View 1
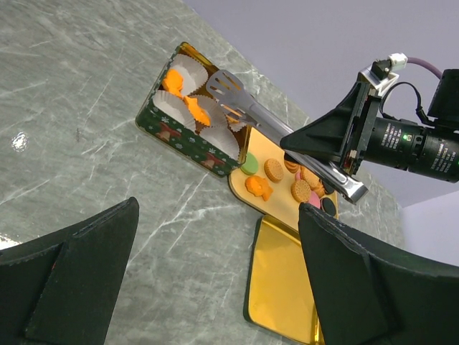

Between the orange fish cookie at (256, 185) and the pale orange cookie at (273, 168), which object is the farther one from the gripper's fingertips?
pale orange cookie
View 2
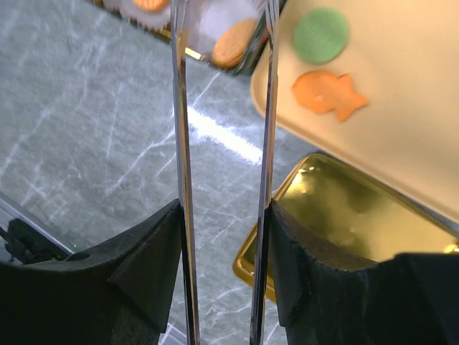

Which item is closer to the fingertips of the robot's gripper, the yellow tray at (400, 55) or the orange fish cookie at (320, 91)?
orange fish cookie
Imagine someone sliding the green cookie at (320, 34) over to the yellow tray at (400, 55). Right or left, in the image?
right
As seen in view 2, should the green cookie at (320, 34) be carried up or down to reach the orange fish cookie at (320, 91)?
down
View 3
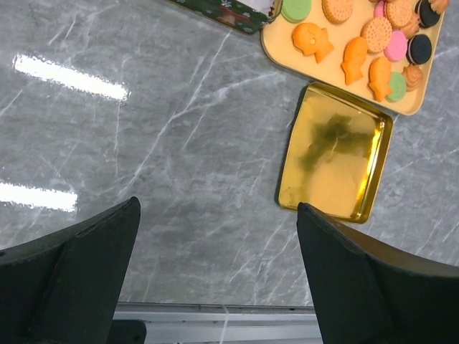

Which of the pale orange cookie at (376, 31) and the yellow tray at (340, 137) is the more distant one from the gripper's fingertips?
pale orange cookie
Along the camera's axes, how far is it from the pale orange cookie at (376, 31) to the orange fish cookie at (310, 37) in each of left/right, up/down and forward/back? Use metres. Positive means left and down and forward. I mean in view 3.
[0.107, 0.030, -0.043]
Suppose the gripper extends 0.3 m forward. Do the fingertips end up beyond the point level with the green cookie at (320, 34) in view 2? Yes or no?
yes
